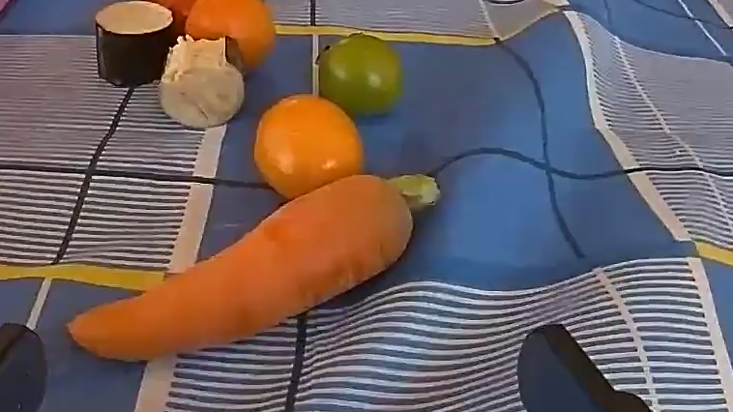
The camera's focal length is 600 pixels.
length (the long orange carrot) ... 9.3 centimeters
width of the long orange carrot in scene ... 2.4 centimeters
